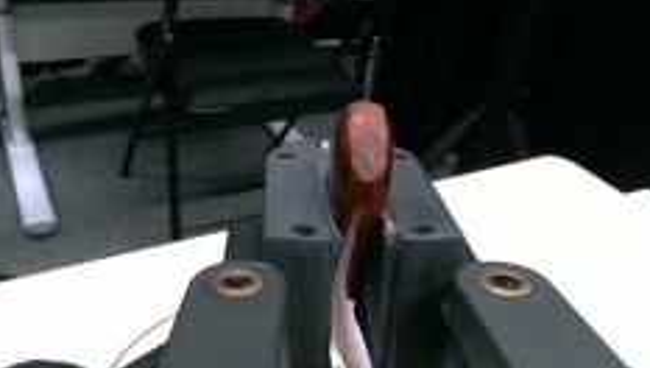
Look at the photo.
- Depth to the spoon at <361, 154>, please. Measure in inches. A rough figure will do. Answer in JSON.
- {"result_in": 4}
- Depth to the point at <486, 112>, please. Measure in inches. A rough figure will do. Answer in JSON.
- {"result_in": 58}
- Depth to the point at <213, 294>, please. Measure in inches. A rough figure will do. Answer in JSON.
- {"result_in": 3}
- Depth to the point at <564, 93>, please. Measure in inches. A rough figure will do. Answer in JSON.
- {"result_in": 53}
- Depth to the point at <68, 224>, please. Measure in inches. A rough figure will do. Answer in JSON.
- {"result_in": 54}
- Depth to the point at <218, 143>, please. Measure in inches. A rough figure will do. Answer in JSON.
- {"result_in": 67}
